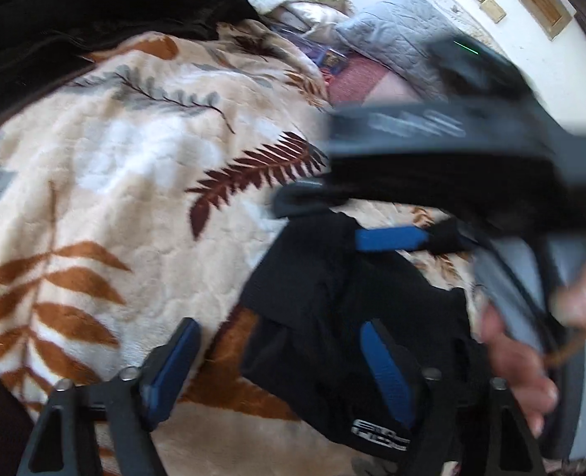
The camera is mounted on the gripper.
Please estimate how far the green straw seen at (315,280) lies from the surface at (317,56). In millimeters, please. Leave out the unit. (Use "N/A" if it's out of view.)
N/A
